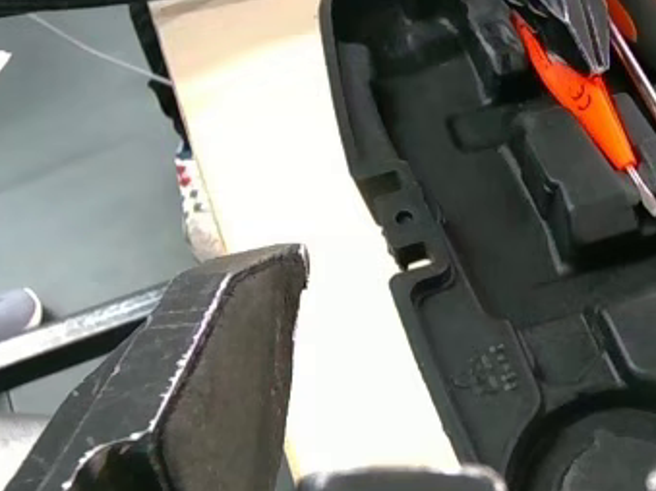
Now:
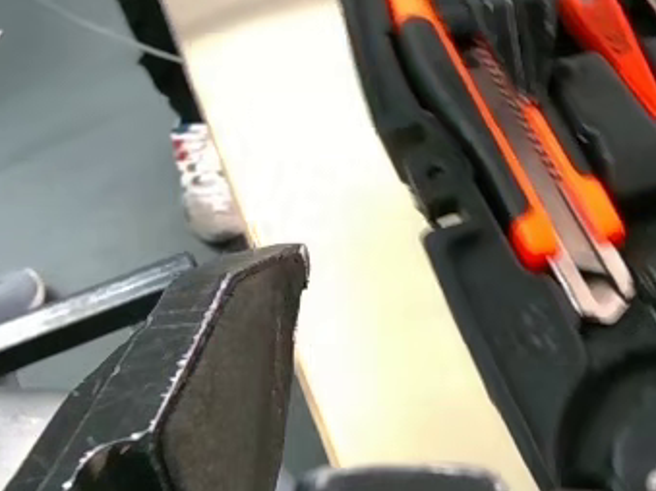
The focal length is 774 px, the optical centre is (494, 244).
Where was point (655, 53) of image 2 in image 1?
[621, 107]
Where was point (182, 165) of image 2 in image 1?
[185, 190]
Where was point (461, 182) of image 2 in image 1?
[430, 227]
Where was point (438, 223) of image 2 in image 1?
[406, 266]
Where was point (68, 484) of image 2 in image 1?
on the gripper
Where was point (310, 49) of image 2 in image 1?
[297, 94]
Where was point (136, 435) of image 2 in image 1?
on the gripper
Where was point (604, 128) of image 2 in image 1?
[568, 179]
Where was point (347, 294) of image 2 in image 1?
[320, 332]
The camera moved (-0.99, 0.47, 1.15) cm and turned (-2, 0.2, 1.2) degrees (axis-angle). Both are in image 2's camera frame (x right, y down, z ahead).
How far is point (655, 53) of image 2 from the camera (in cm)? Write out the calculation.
In image 1: (621, 107)
Lens distortion: small
Corrected for the turn = (621, 107) rotated by (2, -0.2, -1.2) degrees = (616, 76)
Parallax in x = 616 - 655 = -39 px
Pixels from centre = 616 - 494 = 122 px
Depth = (focal length × move right - pixels from centre × move ahead) / parallax = (774 × (-0.99) - 122 × 1.15) / (-39) = (-766.26 - 140.3) / (-39) = -906.56 / (-39) = 23.2 cm
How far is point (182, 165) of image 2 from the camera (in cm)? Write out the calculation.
In image 1: (185, 190)
Lens distortion: small
Corrected for the turn = (185, 190) rotated by (2, -0.2, -1.2) degrees = (180, 169)
Parallax in y = 169 - 165 = 4 px, too small to triangulate
Estimated depth ≈ 105.6 cm
